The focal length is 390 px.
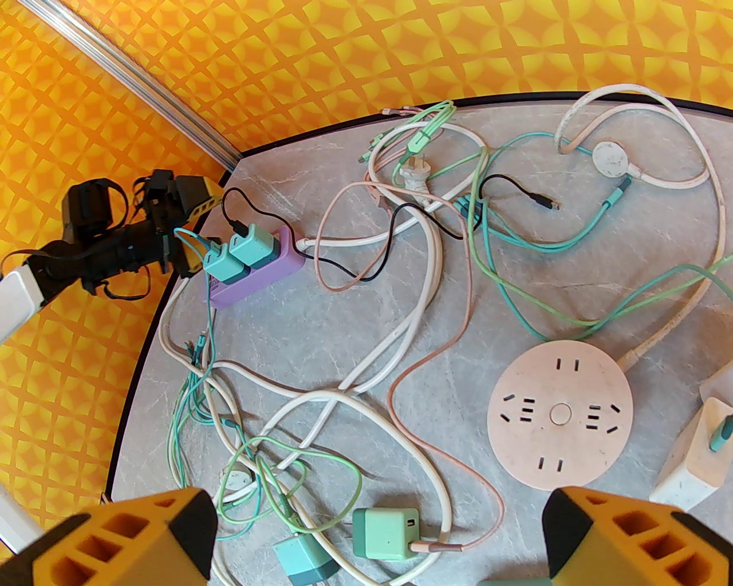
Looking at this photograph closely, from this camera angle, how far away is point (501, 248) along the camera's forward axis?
0.318m

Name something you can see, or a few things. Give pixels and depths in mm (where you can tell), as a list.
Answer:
- white charger (695, 451)
- strip (269, 275): 445 mm
- round pink socket (560, 412): 216 mm

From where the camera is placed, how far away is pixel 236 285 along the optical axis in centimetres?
45.4

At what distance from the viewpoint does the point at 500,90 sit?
0.395m

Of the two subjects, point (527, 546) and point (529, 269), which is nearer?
point (527, 546)

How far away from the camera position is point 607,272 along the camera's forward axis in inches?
10.18

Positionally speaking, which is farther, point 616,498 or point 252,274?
point 252,274

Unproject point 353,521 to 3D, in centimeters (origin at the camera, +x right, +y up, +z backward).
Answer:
(-1.3, -15.6, -26.0)

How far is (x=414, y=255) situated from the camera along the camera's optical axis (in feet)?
1.191

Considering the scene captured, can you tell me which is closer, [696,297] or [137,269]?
[696,297]

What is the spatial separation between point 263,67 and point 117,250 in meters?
0.340

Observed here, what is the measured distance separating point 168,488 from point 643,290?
1.890 ft

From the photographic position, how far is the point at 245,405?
15.75 inches

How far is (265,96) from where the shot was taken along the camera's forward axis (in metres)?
0.530

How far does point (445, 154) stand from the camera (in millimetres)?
399

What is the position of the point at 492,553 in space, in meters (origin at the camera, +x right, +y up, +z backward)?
(0.086, -0.169, -0.221)

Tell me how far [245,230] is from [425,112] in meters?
0.267

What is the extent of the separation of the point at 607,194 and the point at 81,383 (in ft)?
2.594
